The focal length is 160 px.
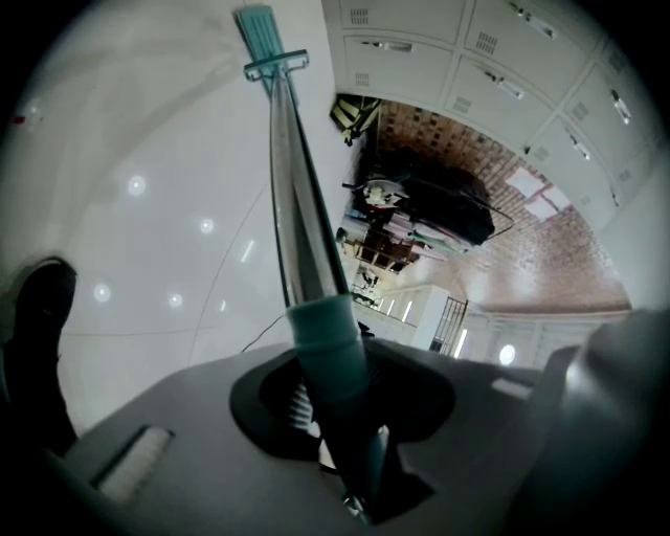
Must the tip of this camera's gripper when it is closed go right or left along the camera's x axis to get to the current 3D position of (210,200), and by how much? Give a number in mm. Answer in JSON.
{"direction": "left", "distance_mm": 317}

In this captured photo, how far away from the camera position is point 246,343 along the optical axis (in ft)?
2.313

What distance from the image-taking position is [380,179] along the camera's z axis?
1110mm

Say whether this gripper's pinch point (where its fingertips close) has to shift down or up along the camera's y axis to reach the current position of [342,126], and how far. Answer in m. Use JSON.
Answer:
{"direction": "up", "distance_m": 0.806}

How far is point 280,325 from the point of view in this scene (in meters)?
1.034

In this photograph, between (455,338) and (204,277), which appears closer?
(204,277)

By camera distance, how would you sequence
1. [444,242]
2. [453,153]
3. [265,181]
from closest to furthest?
[265,181] < [453,153] < [444,242]

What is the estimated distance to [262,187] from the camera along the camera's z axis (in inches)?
18.01

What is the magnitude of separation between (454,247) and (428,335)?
361.4cm

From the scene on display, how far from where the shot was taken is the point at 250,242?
0.513m

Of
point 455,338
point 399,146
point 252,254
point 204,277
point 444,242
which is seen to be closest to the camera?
point 204,277

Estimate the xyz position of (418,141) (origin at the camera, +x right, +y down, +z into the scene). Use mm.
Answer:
(615, -944, 929)

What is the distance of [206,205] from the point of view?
1.010 feet

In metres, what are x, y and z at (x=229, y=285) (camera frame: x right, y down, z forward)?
(-0.371, 0.065, 0.487)

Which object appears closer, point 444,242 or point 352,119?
point 352,119

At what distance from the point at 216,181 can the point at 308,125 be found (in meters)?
0.434

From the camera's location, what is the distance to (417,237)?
136.4 centimetres

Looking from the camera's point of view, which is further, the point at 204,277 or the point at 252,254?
the point at 252,254

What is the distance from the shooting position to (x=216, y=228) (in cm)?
36.2

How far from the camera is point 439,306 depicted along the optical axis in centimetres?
392.3

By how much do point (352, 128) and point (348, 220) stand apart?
0.853 metres

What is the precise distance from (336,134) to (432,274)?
370.9 centimetres

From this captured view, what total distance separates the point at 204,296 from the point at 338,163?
3.214ft

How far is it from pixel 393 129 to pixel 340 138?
0.521 metres

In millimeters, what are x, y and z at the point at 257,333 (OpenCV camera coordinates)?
(-437, 368, 778)

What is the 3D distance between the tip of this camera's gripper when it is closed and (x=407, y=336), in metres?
3.635

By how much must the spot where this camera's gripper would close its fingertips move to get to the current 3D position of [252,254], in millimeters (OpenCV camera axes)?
(-321, -98, 440)
